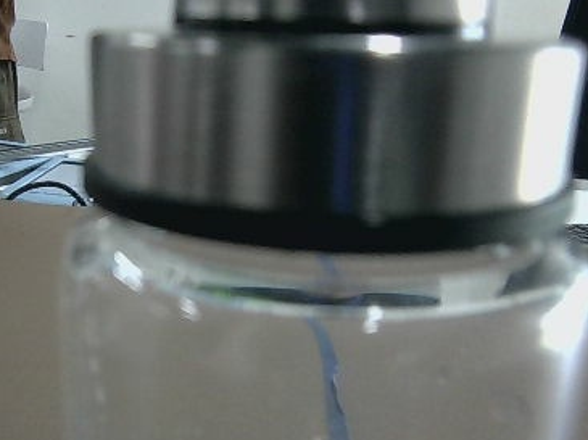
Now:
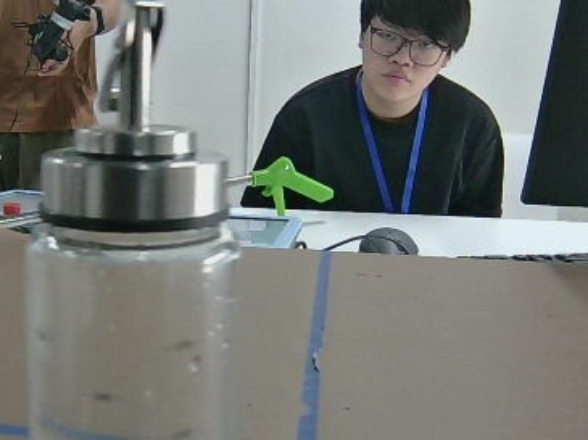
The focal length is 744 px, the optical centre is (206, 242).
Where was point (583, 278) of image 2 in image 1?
out of view
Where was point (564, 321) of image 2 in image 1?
out of view
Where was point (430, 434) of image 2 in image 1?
out of view
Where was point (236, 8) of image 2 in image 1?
out of view
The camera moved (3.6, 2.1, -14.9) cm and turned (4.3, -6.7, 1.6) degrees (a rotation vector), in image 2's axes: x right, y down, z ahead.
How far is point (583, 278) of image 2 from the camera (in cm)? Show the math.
Same point in image 1: out of view, so can't triangulate
Depth ~ 67.0 cm
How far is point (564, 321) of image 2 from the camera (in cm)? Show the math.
Same point in image 1: out of view, so can't triangulate
Depth ~ 56.4 cm
